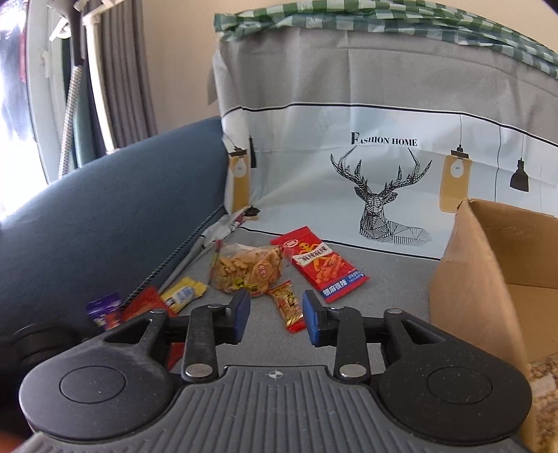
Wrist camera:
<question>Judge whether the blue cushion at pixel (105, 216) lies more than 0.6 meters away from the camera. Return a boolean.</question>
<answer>false</answer>
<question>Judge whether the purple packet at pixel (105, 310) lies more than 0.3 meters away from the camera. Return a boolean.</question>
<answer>false</answer>
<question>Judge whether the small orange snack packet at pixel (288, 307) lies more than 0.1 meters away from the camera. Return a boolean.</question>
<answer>true</answer>
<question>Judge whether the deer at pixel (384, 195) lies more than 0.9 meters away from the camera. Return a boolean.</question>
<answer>false</answer>
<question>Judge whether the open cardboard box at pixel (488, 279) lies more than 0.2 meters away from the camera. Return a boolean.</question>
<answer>false</answer>
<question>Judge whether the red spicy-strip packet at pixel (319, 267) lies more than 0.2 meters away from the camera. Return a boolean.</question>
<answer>true</answer>
